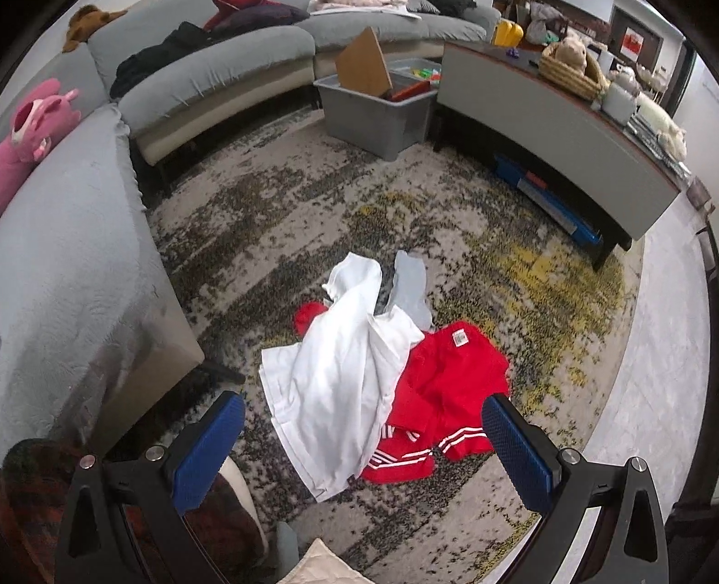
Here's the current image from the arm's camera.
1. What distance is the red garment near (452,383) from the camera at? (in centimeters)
Approx. 45.3 cm.
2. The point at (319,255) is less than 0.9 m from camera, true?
Yes.
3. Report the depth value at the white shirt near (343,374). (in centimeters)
Approx. 45.3 cm.
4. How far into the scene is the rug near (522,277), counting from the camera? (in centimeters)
Approx. 61.8 cm.
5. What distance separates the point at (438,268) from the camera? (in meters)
Approx. 0.623 m.
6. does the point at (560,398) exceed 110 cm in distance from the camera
No.
